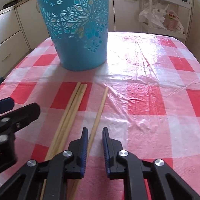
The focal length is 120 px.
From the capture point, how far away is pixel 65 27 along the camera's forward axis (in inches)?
5.62

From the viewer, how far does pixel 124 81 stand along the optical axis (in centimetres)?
18.5

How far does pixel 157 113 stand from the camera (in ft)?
0.463

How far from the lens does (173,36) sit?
2.267 feet

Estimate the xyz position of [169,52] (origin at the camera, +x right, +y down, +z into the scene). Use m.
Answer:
(0.179, -0.121, 0.242)

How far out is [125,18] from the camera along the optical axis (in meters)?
0.877

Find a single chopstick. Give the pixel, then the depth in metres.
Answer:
(97, 115), 0.147 metres

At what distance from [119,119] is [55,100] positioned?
0.319 ft

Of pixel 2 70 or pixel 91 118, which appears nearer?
pixel 91 118

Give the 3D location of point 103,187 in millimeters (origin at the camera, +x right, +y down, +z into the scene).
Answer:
(4, 86, 91)

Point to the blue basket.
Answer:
(75,27)

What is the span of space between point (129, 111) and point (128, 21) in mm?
1094

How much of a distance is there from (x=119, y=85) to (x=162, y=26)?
831mm

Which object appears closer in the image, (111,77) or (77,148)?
(77,148)

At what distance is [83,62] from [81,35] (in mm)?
52

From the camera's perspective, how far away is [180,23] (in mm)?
625

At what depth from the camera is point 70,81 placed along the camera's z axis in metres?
0.192

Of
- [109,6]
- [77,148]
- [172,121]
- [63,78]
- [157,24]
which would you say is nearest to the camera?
[77,148]

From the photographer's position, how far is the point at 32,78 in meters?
0.207
